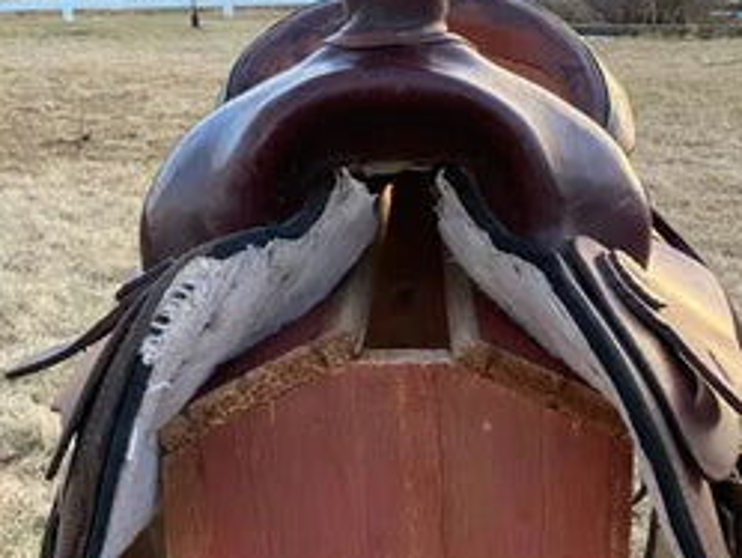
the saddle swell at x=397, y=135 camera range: 93 centimeters
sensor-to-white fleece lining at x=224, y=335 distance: 92 centimeters
